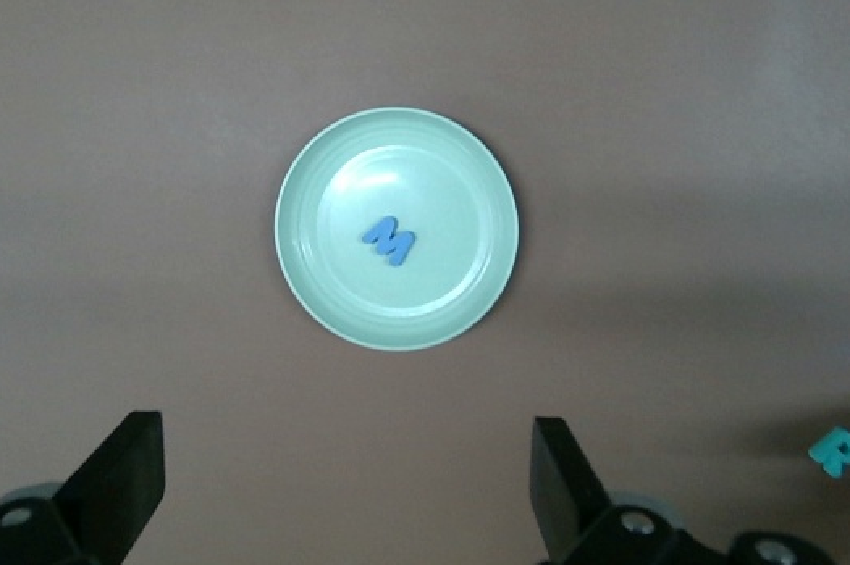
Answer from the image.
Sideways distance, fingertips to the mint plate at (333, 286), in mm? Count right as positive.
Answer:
-37
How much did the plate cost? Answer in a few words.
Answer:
Can't tell from the photo.
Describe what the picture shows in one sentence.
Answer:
A blue letter M lies on a round mint-green plate on a brownish surface, with a teal letter at the right edge and black gripper fingers at the bottom.
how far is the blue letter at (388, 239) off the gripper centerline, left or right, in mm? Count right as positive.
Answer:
10
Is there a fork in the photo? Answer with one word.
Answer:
No
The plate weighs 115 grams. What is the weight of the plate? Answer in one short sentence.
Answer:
The plate weighs 115 grams.
